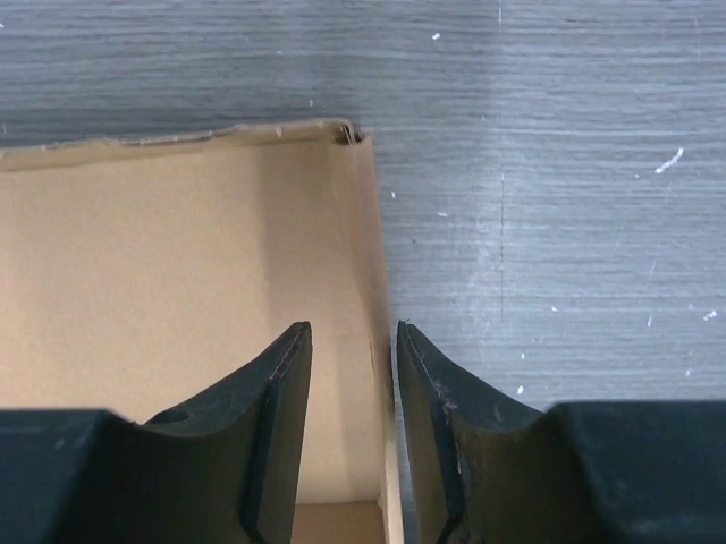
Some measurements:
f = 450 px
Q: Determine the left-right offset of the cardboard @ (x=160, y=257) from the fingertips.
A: Left 80 millimeters
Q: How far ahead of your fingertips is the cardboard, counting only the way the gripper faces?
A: 43 millimeters
